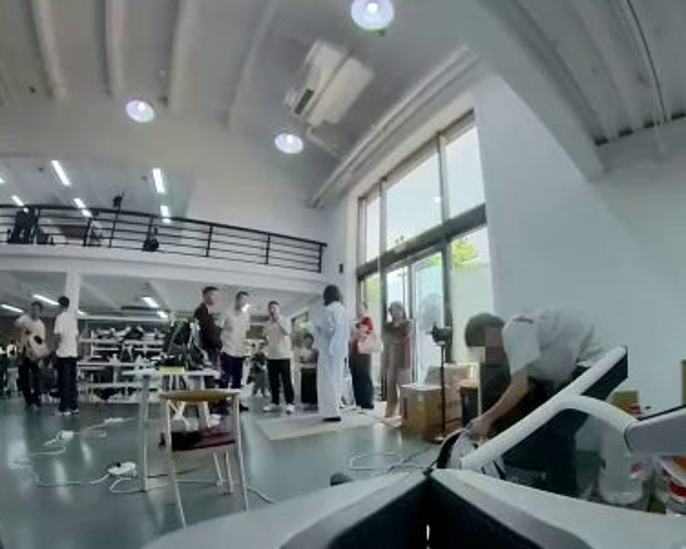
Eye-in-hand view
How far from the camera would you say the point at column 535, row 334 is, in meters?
About 1.015 meters.
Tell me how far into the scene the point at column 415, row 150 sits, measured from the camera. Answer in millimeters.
Looks like 4593 millimeters.
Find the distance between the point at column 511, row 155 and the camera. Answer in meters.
Roughly 2.545 meters from the viewpoint.
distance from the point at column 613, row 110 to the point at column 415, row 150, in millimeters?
Roughly 3436 millimeters in a straight line.
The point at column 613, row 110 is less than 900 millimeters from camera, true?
No
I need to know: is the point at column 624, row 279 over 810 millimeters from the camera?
Yes
